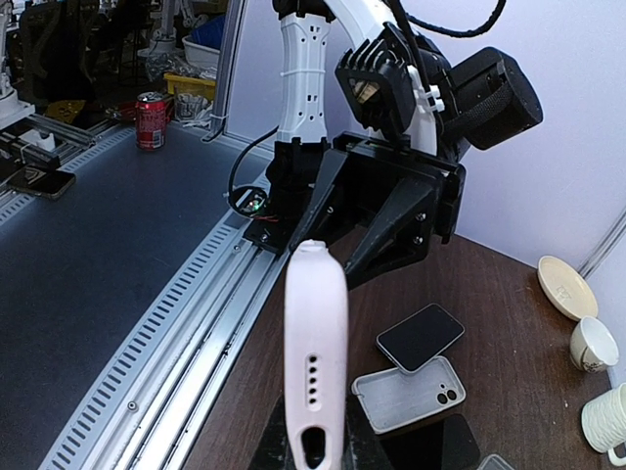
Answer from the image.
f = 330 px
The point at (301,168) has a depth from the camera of 47.4 centimeters.
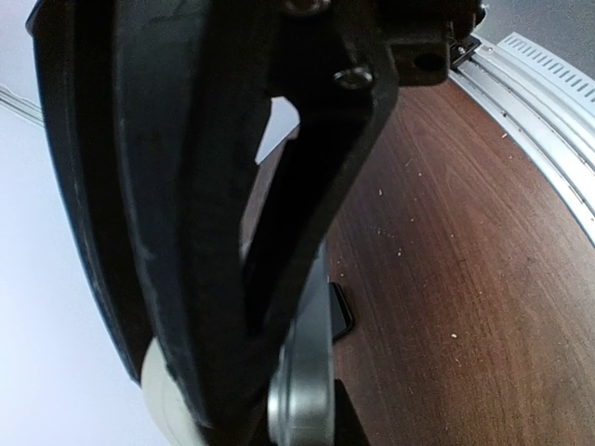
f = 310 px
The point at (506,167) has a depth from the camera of 28.6 centimeters.
